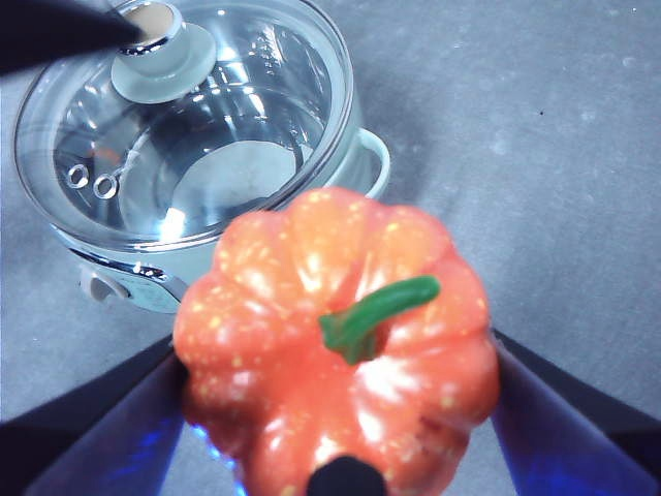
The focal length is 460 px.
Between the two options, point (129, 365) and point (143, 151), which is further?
point (143, 151)

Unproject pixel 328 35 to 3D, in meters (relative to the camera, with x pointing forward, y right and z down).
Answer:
(0.340, -0.007, -0.153)

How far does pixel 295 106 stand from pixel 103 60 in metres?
0.161

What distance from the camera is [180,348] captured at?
9.4 cm

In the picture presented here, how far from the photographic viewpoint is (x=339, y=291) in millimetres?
94

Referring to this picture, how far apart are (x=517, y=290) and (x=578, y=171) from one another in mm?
132

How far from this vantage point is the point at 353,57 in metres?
0.517

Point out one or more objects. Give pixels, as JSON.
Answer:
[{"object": "glass", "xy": [91, 181]}]

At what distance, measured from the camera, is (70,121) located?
36.8 cm

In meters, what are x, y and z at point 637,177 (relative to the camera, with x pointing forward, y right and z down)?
(0.409, 0.261, -0.061)

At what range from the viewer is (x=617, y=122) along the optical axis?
0.436 metres

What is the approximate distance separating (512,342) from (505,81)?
439 millimetres

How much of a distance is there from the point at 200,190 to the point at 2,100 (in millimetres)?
317

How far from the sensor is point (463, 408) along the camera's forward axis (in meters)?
0.088

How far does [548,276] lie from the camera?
37.9 cm

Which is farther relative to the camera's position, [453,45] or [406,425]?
[453,45]

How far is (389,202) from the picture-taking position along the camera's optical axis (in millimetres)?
429

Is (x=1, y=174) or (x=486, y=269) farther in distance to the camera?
(x=1, y=174)
